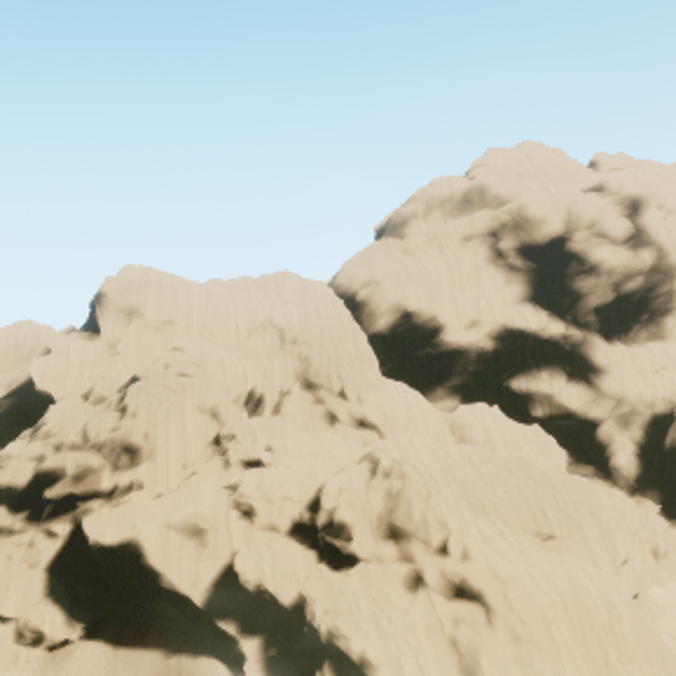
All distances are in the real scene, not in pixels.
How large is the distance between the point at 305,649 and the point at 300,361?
94.7ft

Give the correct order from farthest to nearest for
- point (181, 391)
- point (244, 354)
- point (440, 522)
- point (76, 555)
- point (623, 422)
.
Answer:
point (623, 422) → point (244, 354) → point (181, 391) → point (76, 555) → point (440, 522)

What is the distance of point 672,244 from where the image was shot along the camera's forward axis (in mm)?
86392

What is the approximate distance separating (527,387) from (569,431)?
21.3 ft

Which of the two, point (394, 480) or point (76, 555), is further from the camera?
point (76, 555)

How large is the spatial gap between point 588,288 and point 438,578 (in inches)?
2069

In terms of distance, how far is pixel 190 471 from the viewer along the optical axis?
187ft

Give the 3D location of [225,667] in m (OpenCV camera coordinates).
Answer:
(-6.63, 18.10, 43.02)

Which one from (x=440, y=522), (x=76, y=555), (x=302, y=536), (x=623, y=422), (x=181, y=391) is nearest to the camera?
(x=440, y=522)

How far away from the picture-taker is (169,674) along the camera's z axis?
1699 inches

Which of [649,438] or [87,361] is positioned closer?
[87,361]

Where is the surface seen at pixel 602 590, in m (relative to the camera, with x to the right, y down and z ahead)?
(12.05, 12.04, 41.57)

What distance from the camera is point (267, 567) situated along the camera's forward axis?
44764mm

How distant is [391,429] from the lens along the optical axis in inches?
2555

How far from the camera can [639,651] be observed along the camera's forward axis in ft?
130

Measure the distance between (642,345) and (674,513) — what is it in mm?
16584

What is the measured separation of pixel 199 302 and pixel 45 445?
2143 centimetres

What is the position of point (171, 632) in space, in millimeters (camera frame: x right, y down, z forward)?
(-10470, 17878, 46483)

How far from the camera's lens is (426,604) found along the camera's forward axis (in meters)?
40.7

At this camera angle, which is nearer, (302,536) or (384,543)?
(384,543)

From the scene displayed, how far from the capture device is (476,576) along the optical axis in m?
40.8

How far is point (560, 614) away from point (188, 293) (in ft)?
143

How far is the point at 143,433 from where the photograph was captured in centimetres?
5394
